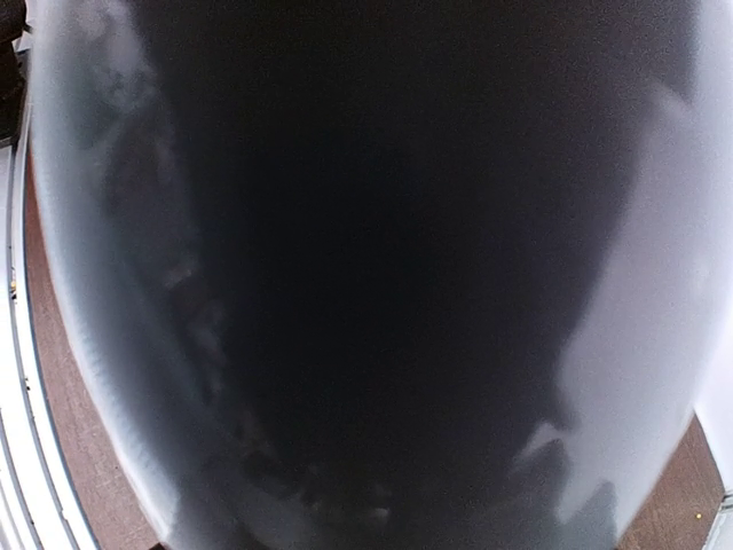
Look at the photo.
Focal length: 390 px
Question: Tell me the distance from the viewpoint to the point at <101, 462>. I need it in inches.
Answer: 7.9 inches

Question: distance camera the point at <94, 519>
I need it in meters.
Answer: 0.180 meters

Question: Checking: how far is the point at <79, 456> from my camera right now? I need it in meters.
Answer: 0.197 meters

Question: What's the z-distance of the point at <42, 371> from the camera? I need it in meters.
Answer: 0.211 meters

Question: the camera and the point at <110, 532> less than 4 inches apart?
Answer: no

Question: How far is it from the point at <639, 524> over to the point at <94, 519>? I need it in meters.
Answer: 0.541 meters

